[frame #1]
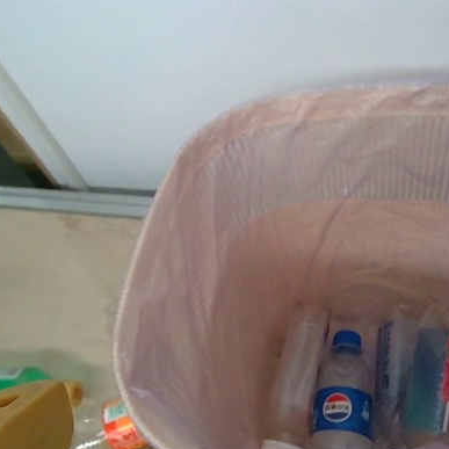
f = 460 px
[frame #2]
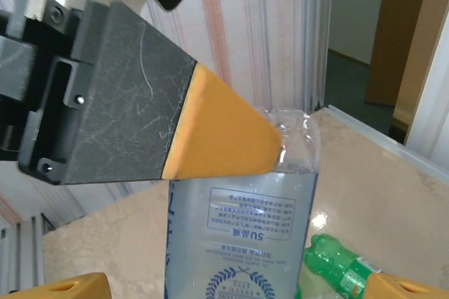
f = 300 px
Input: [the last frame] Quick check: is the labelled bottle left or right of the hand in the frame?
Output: right
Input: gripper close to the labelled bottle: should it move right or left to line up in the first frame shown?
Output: right
